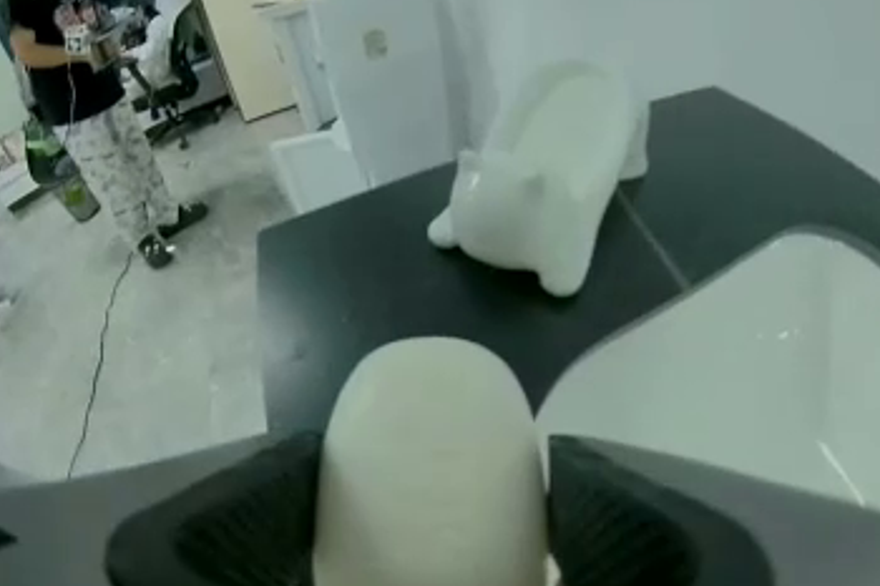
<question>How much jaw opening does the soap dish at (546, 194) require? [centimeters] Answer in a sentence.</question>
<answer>The soap dish at (546, 194) is roughly 7.6 cm across.</answer>
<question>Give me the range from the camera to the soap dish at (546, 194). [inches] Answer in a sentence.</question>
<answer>The depth of the soap dish at (546, 194) is 6.8 in.</answer>
